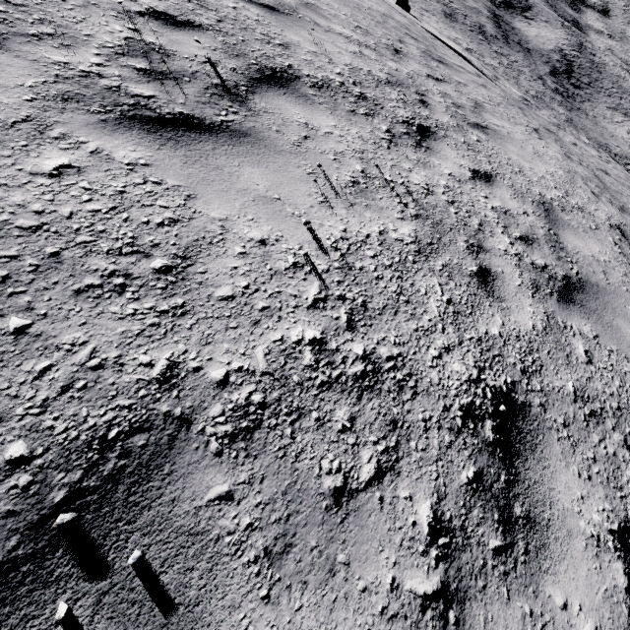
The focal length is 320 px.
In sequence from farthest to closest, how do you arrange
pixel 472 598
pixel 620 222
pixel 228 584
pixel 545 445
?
pixel 620 222
pixel 545 445
pixel 472 598
pixel 228 584

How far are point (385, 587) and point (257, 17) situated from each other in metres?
6.18

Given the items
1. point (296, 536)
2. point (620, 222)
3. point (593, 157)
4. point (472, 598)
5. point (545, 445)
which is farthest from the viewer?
point (593, 157)

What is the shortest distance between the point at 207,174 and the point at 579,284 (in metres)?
4.01

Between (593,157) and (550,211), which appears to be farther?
(593,157)

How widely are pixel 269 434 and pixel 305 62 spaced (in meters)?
4.71

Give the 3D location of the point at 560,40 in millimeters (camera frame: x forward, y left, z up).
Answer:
(66500, -51849, 57876)

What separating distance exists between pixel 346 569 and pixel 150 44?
419 cm

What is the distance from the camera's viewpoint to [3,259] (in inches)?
54.9

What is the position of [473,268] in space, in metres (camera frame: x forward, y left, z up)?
(2.85, -1.44, 0.42)

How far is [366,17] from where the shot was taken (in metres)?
7.88

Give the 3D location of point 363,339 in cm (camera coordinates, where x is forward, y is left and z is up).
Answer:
(191, -30, -15)

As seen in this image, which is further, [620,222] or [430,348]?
[620,222]

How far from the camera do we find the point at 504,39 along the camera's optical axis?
163ft

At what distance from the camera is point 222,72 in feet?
10.3

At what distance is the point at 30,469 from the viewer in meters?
1.09

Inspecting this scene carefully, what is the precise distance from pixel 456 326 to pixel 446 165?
8.96 feet

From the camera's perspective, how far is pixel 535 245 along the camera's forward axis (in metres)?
3.67

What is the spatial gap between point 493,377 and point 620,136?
258ft

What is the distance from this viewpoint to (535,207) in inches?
176

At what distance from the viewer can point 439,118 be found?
16.9 ft

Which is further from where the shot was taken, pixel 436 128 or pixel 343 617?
pixel 436 128

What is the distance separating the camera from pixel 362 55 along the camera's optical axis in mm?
5512
